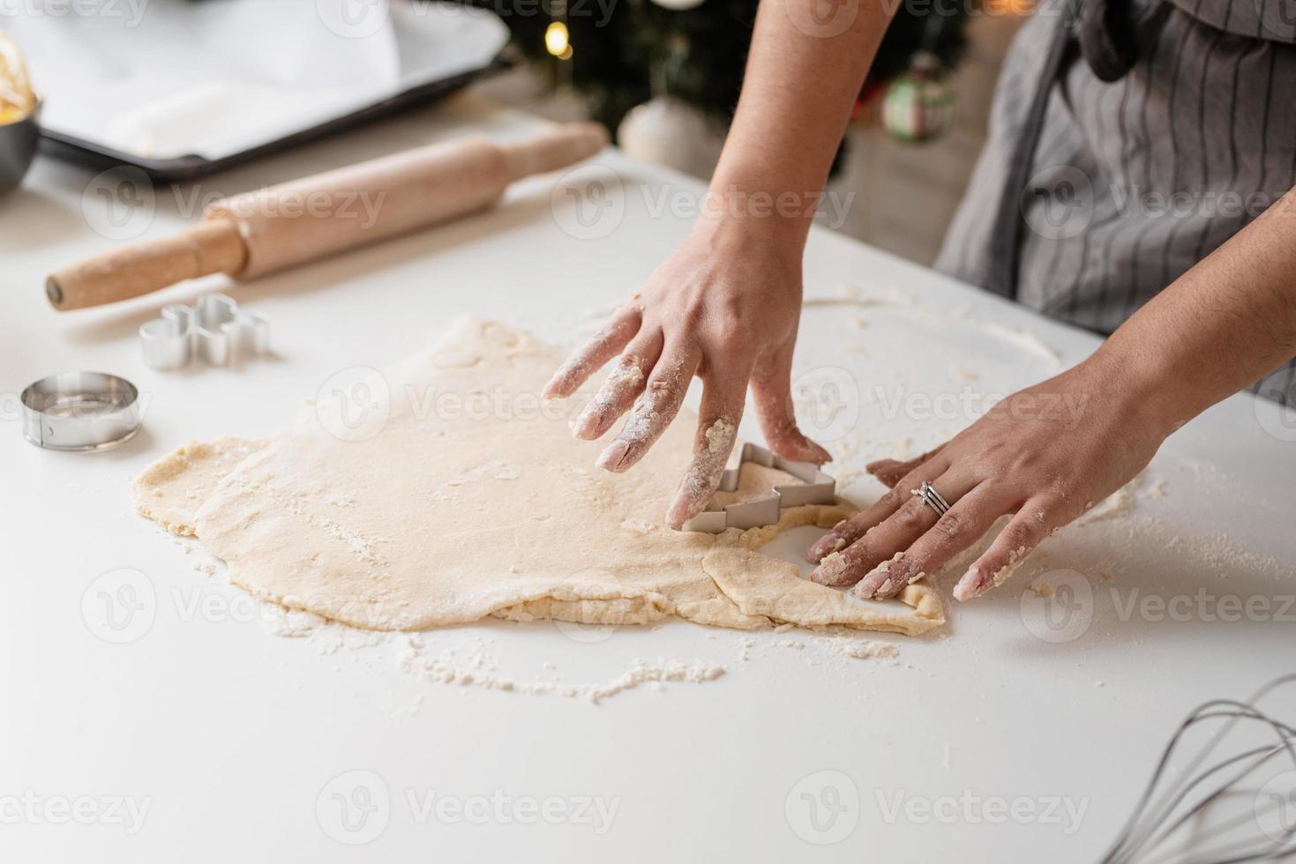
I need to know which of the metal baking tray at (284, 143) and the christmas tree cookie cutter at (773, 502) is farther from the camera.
It would be the metal baking tray.
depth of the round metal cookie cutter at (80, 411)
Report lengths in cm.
Roughly 97.9 centimetres.
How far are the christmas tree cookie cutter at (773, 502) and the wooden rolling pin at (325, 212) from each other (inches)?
My estimate is 15.0 inches.
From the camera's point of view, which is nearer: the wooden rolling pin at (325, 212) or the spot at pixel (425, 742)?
Closer: the spot at pixel (425, 742)
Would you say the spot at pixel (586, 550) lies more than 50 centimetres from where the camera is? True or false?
True.
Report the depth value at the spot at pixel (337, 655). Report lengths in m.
0.839 metres or so.
